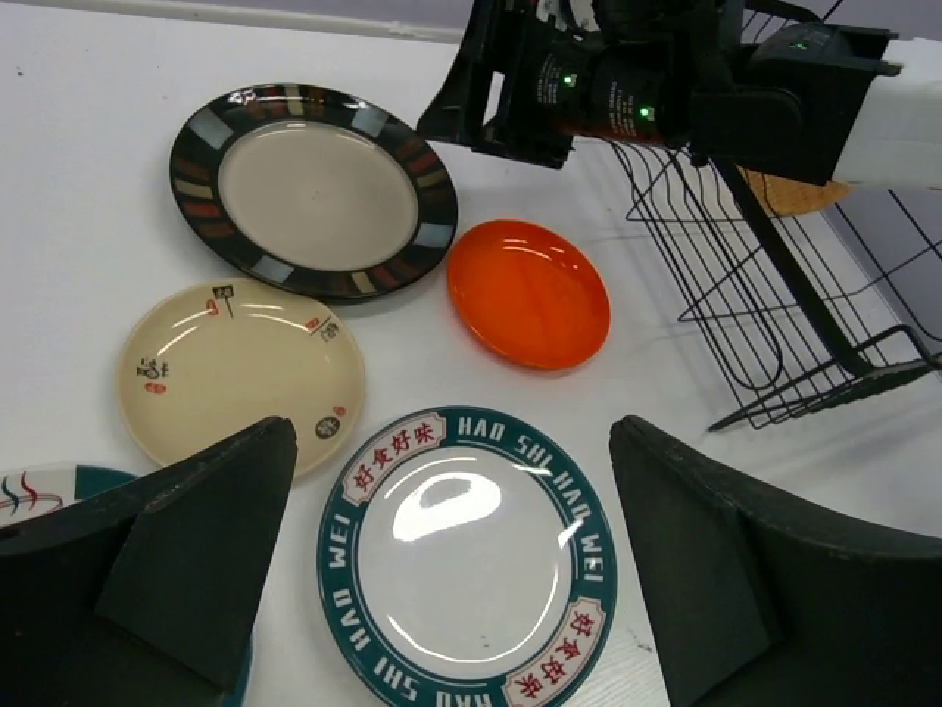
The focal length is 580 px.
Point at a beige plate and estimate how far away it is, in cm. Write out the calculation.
Location: (230, 354)
Opposite edges: (120, 366), (364, 384)
Span in the image = √((364 - 120)² + (384 - 366)²) = 245 px
Real span ≈ 15.0 cm
Depth = focal length × real span / span in the image = 580 × 15.0 / 245 = 35.5 cm
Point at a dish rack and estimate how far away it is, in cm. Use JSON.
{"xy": [829, 345], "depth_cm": 38.6}
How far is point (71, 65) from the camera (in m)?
0.453
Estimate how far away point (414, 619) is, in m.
0.348
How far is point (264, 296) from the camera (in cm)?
40.5
